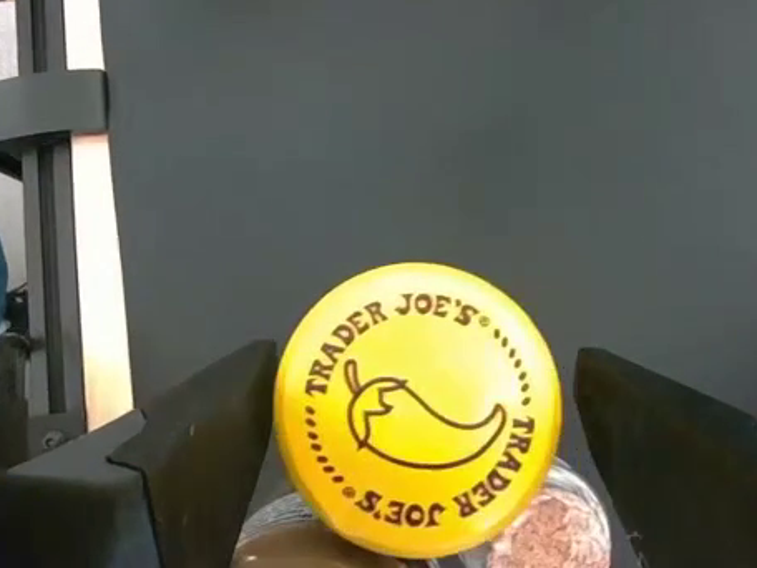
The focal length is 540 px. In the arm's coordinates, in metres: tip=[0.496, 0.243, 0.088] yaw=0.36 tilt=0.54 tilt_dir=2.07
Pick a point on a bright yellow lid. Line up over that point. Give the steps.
Bright yellow lid: at (420, 411)
Where the gripper would land: (432, 362)
Error right in the picture ~ -0.002 m
Error up in the picture ~ -0.009 m
Picture right, in the arm's axes = (cos(yaw), sin(yaw)) = (cos(0.36), sin(0.36)) = (0.936, 0.352)
Picture up, in the arm's axes = (-sin(yaw), cos(yaw)) = (-0.352, 0.936)
Move = error right * picture right + error up * picture up = -0.002 * (0.936, 0.352) + (-0.009) * (-0.352, 0.936) = (0.001, -0.009) m
Target = tip + move = (0.496, 0.243) + (0.001, -0.009) = (0.497, 0.234) m
Distance to move = sqrt(0.001**2 + (-0.009)**2) = 0.009 m
Lined up to begin with (within 0.02 m)? 0.009 < 0.02, so yes
